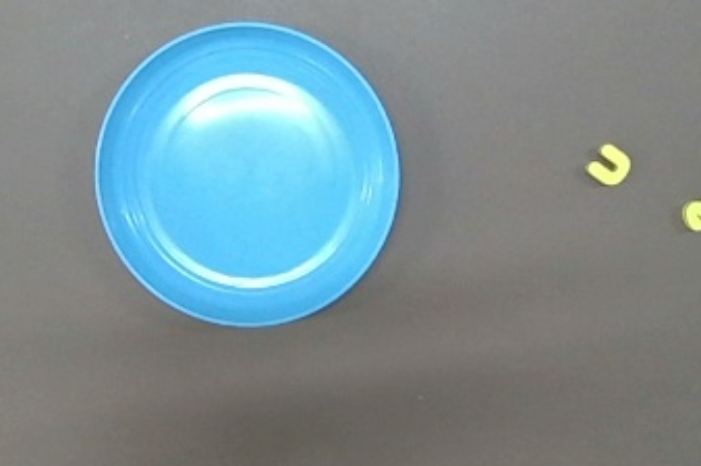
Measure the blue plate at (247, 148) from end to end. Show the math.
Actual size ≈ 19.6 cm
Edges: (247, 23), (247, 326)
Size in pixels = 326 − 23 = 303 px
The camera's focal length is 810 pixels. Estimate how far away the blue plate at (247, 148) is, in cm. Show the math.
Distance from the camera = focal length × actual size ÷ size in pixels = 810 × 19.6 ÷ 303 = 52.4 cm
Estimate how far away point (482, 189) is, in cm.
54.3
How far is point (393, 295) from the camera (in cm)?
55.5
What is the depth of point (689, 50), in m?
0.527
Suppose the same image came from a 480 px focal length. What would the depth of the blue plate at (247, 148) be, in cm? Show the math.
Distance from the camera = focal length × actual size ÷ size in pixels = 480 × 19.6 ÷ 303 = 31.0 cm
